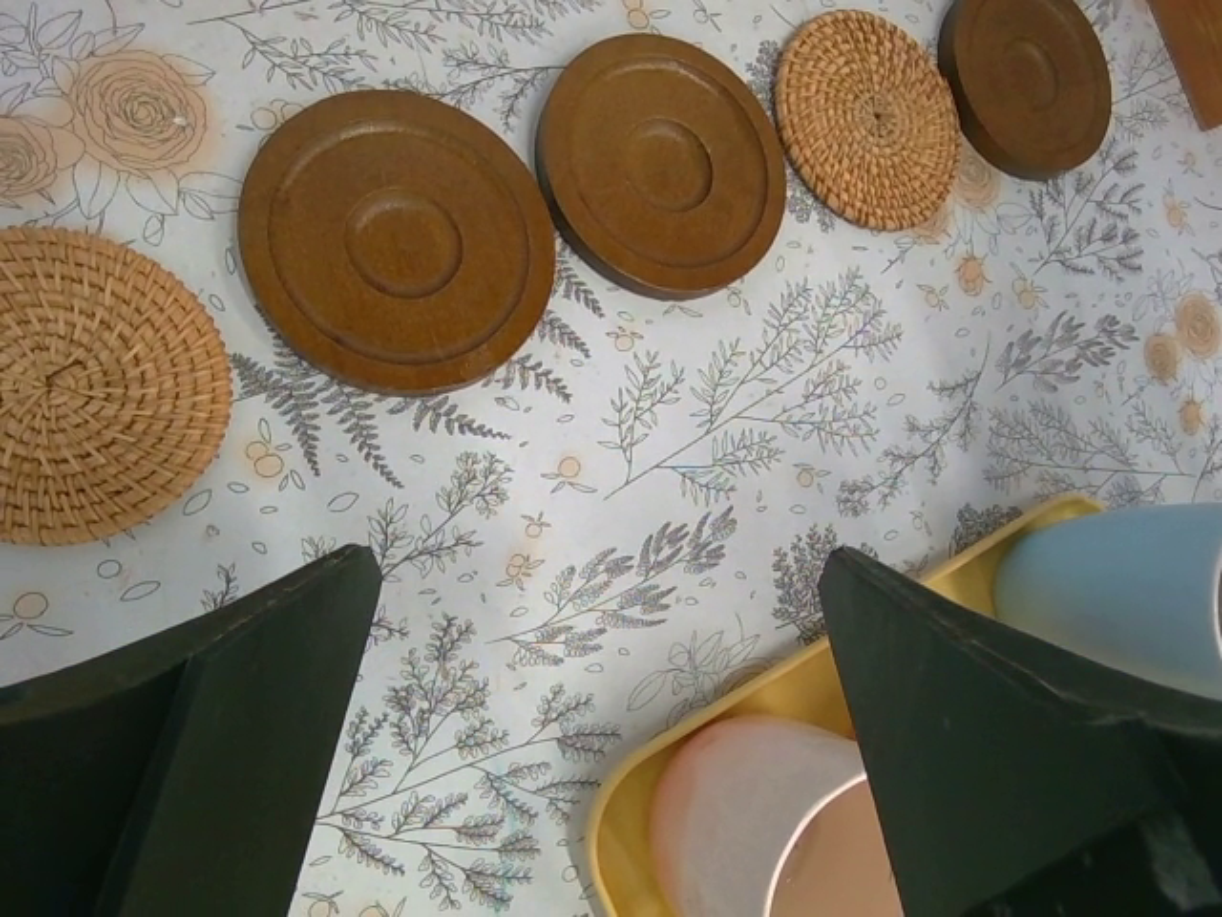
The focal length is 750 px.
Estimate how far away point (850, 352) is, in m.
0.338
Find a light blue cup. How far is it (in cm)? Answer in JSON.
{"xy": [1117, 587], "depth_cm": 29.0}
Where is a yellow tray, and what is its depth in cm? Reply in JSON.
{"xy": [799, 688], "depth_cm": 30.8}
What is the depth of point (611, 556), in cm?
28.9
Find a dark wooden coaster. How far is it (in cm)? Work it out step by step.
Location: (396, 237)
Edge pixels: (282, 128), (509, 355)
Size in the image = √((509 − 282)² + (355 − 128)²) = 321 px
Physical size ≈ 10.7 cm
Distance = focal length × physical size ÷ size in the image = 750 × 10.7 ÷ 321 = 25.0 cm
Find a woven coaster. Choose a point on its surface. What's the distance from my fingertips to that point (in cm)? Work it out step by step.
Where the fingertips would meet: pixel (597, 562), depth ≈ 14.9 cm
Woven coaster: pixel (117, 392), depth ≈ 22.8 cm
Forward = object depth − fingertip depth = 22.8 − 14.9 = 7.9 cm
Right of the fingertips ≈ -15.1 cm
Down from the fingertips ≈ -4.2 cm
Distance = √(forward² + right² + down²) = √(7.9² + (-15.1)² + (-4.2)²) = 17.6 cm
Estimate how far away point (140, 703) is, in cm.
7.7
